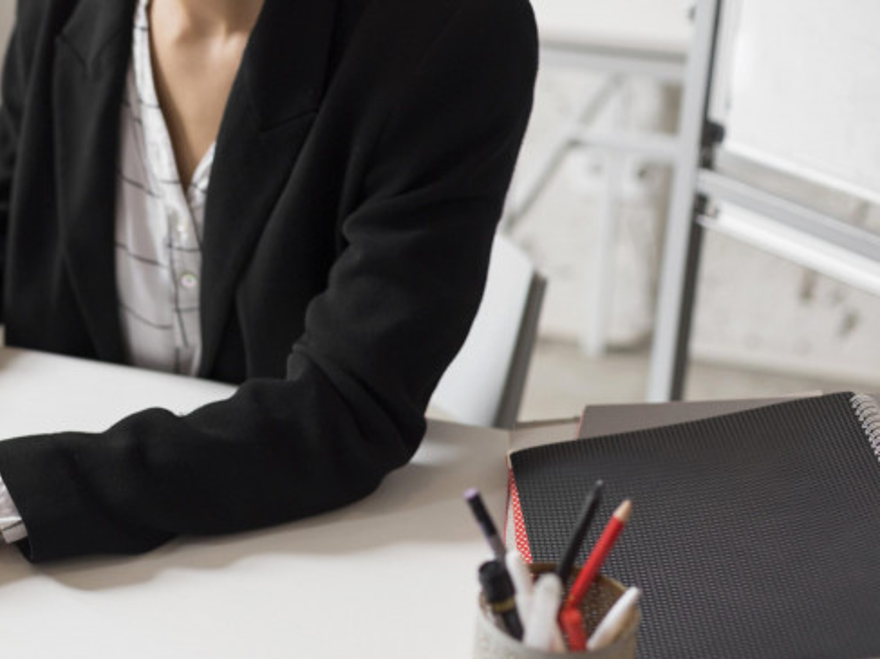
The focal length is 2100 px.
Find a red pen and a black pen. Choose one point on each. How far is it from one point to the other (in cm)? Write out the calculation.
Red pen: pixel (589, 576), depth ~ 104.7 cm
Black pen: pixel (579, 533), depth ~ 101.6 cm
Offset in the image plane ~ 2.5 cm
Depth offset = 104.7 - 101.6 = 3.1 cm
Total distance = sqrt(offset in the image plane**2 + depth offset**2) = sqrt(2.5**2 + 3.1**2) = 4.0 cm
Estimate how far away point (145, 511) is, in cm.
130.4
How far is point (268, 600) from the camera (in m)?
1.258
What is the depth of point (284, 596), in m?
1.261
